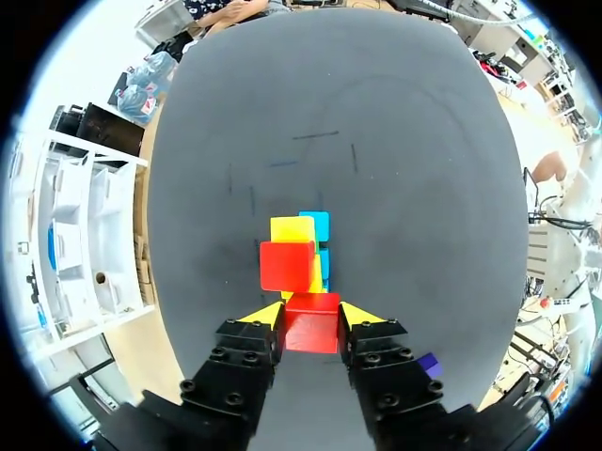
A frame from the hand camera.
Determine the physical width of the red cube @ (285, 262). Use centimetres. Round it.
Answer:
~3 cm.
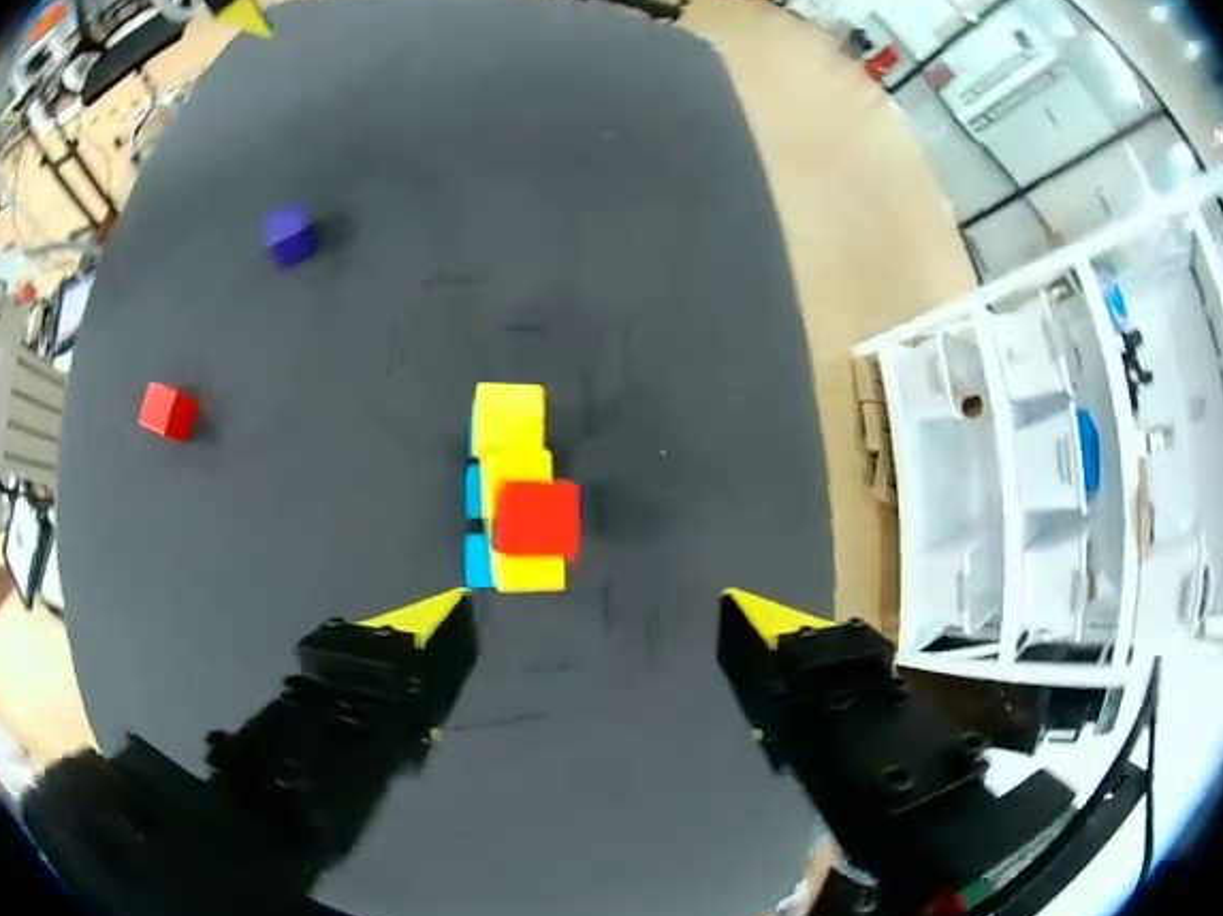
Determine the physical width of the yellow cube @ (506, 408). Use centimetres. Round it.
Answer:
~3 cm.
